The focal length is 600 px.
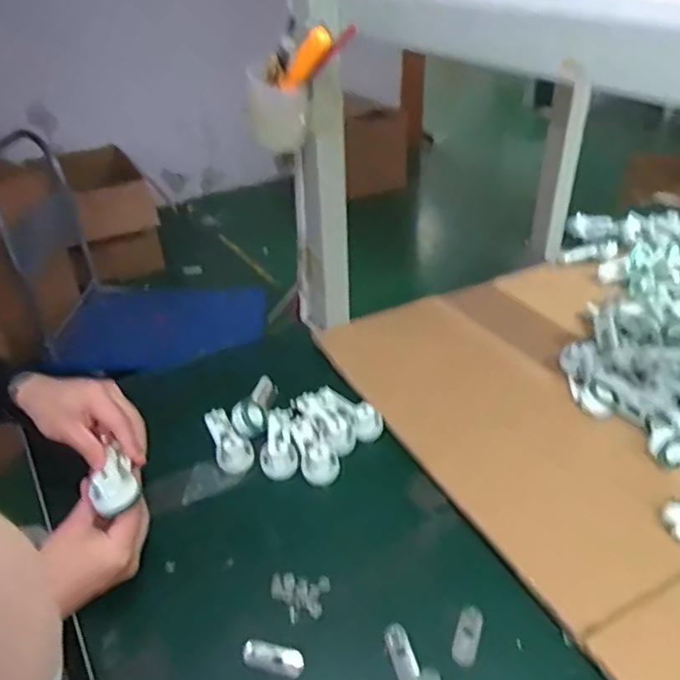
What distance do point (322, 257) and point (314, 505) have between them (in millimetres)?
334

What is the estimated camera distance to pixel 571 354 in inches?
29.85

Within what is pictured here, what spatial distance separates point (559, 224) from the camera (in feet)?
3.380

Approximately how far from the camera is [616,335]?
76.2cm

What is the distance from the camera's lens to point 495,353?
0.807m

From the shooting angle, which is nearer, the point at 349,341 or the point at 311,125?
the point at 311,125

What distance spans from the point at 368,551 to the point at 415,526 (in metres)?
0.055

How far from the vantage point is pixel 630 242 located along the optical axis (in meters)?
1.009

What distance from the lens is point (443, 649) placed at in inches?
19.24

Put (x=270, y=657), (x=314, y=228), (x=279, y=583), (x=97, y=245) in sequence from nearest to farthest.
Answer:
(x=270, y=657) < (x=279, y=583) < (x=314, y=228) < (x=97, y=245)

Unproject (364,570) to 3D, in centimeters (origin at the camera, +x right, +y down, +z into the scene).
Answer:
(2.2, 21.4, 55.4)

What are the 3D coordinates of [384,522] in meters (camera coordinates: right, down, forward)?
(0.045, 0.184, 0.600)

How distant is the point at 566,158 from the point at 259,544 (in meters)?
0.771

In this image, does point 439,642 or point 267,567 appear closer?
point 439,642

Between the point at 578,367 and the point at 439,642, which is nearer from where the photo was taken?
the point at 439,642

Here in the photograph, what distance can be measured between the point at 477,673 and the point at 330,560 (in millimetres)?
160

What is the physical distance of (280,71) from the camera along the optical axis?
2.116 feet

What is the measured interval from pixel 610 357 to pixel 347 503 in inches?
14.63

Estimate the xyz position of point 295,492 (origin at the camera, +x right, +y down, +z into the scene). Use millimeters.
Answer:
(-48, 164, 642)

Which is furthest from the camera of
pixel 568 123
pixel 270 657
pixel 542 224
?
pixel 542 224

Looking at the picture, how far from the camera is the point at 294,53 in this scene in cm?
63.9

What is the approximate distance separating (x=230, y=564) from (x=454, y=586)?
20.8 centimetres

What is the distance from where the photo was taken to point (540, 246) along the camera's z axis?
106.4 centimetres
